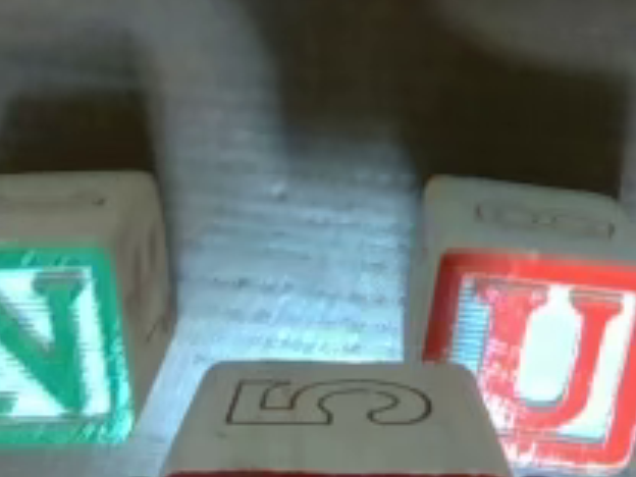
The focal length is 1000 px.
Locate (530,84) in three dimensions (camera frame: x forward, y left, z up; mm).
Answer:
(147, -32, 23)

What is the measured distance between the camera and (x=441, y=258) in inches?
5.04

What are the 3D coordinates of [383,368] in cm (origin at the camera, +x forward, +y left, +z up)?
(11.0, -0.7, -1.4)

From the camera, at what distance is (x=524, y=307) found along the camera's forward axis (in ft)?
0.415

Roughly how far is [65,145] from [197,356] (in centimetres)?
4.1

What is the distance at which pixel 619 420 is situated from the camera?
13.2cm

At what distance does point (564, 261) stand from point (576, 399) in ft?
0.064

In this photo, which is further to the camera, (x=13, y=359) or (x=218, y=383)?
(x=13, y=359)

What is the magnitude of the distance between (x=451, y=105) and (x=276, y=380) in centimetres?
6.1

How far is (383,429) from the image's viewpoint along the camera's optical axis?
0.302ft

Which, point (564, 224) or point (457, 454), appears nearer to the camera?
point (457, 454)

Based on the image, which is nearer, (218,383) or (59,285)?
(218,383)

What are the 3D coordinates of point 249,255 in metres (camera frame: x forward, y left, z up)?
(0.159, 0.011, -0.002)

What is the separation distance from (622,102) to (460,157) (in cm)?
2.5

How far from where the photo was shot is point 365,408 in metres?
0.097

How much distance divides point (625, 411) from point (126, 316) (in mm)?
67

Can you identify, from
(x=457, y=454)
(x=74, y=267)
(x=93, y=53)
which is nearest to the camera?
(x=457, y=454)

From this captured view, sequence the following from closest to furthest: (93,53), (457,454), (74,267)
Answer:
(457,454) → (74,267) → (93,53)

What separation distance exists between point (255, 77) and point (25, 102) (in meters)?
0.036

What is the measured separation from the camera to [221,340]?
165 mm

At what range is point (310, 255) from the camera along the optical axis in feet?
0.521

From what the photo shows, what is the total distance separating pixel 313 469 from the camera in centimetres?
8.4

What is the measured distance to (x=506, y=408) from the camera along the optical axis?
0.435ft
